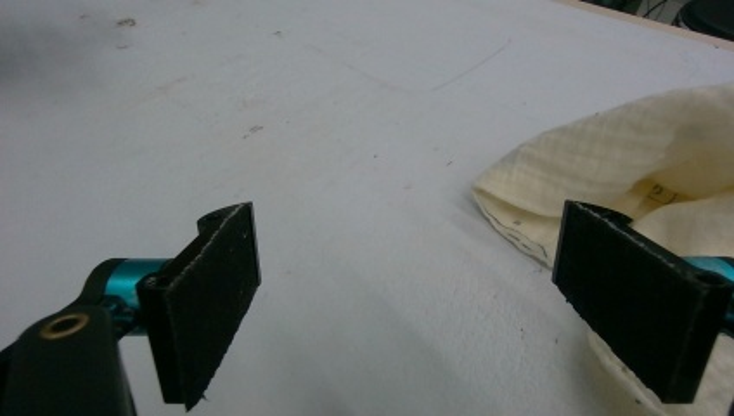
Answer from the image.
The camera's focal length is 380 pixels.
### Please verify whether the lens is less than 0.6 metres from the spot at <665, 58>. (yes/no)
yes

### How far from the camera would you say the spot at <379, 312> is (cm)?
roughly 16.0 centimetres

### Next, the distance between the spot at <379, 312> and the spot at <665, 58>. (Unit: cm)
roughly 32.2 centimetres

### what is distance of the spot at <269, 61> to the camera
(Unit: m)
roughly 0.309 metres

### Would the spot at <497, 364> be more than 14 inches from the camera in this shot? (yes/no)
no

